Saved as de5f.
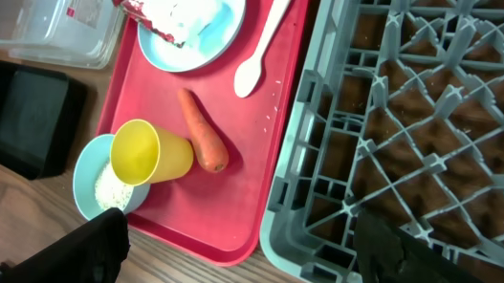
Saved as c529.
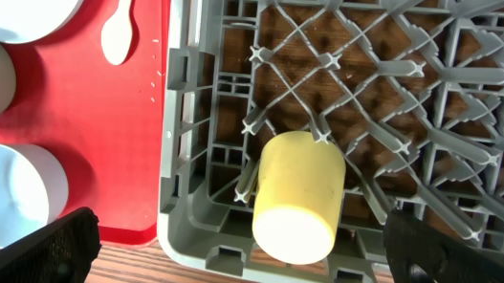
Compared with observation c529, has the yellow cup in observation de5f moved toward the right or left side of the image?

left

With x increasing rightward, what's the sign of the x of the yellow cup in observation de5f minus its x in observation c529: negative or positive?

negative

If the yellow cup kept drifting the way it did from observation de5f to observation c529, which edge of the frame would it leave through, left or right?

right

